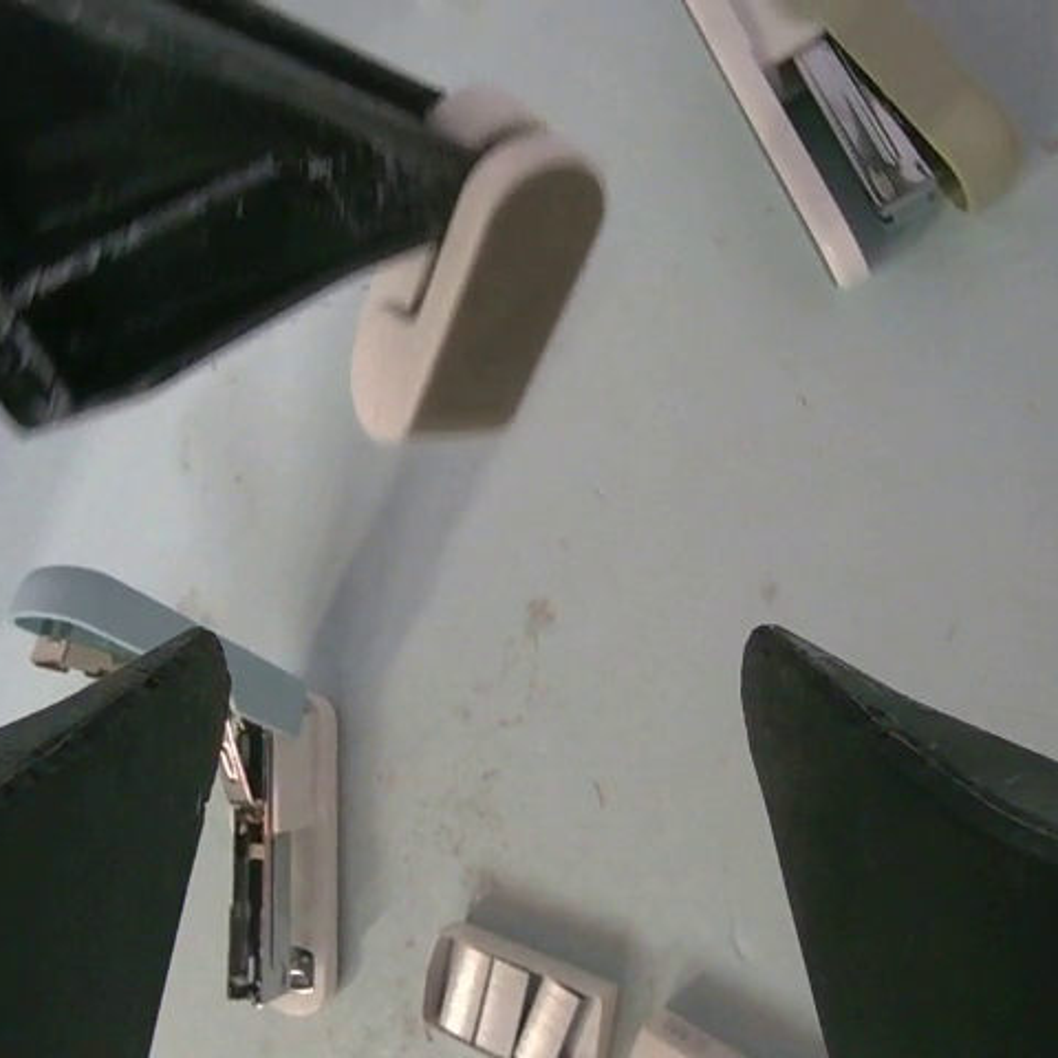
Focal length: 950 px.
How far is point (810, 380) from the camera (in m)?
0.264
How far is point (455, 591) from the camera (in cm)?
31.2
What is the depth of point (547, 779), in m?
0.290
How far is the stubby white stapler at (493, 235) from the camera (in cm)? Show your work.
Real span ≈ 5.9 cm
Edges: (417, 436), (537, 121)
Span in the image = √((537 − 417)² + (436 − 121)²) = 337 px
Distance from the camera = focal length × real span ÷ span in the image = 950 × 5.9 ÷ 337 = 16.6 cm
